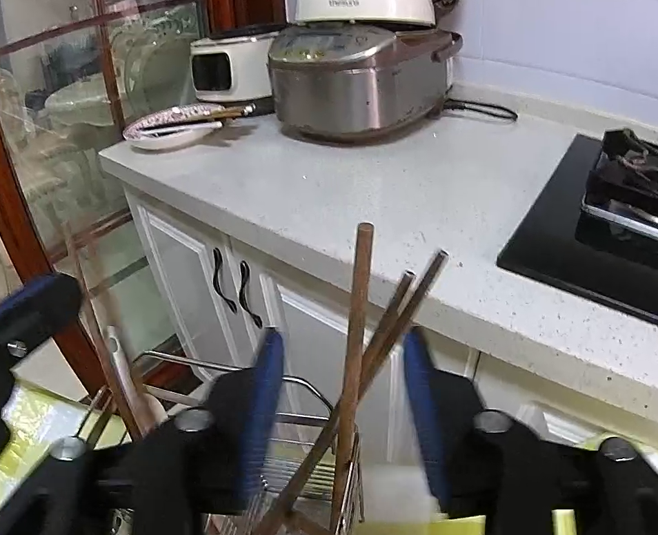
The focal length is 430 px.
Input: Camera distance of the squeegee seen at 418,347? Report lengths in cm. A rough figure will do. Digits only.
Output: squeegee not visible
Input: Quick one: depth of point 81,198? Report lengths in cm. A rough figure will do. Digits only.
Output: 90
Input: Point to a plate, then give the depth in cm.
Output: 170,127, 71 centimetres
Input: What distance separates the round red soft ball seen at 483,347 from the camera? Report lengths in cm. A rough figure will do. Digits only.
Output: no round red soft ball in this image
Input: Does point 153,176 fall at a range of less than 30 centimetres from the camera? Yes or no?
Output: no
Input: Locate the counter with one point.
Output: 411,210
